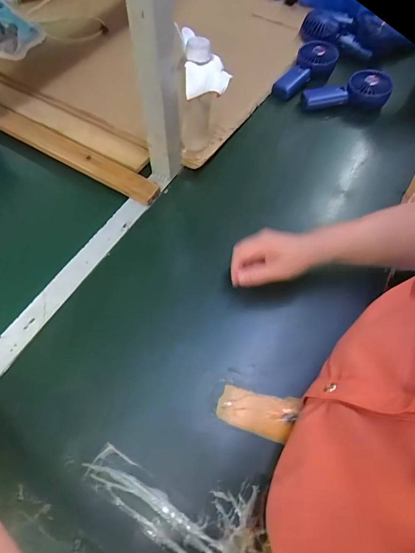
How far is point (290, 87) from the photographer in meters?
0.745

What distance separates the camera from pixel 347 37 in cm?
83.5

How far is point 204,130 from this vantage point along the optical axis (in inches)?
24.92

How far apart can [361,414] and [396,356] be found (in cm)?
5.7

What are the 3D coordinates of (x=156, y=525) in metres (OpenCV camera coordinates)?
(-0.056, 0.269, 0.372)

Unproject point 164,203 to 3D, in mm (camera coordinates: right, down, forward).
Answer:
(-78, -132, 624)

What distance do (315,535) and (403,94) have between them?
0.862 meters

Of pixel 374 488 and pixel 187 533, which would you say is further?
pixel 187 533

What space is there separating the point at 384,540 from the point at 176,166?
0.583 m

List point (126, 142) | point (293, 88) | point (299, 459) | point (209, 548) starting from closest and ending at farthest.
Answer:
point (299, 459) < point (209, 548) < point (126, 142) < point (293, 88)

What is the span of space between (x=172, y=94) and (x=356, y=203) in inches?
20.55

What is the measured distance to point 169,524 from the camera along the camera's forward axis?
372 mm

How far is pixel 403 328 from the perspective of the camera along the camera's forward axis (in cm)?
30.2

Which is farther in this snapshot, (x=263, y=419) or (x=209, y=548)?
(x=263, y=419)

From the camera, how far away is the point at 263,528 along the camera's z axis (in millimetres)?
371

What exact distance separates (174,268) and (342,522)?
0.494 metres

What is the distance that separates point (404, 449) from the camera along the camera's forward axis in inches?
8.75

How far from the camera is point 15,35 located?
2.700ft

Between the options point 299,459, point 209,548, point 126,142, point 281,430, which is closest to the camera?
point 299,459

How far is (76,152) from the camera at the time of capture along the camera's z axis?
0.638 metres

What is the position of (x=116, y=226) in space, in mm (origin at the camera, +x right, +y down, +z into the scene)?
(-153, -85, 577)

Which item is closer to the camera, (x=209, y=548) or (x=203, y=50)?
(x=209, y=548)

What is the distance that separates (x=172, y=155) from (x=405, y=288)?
432 mm
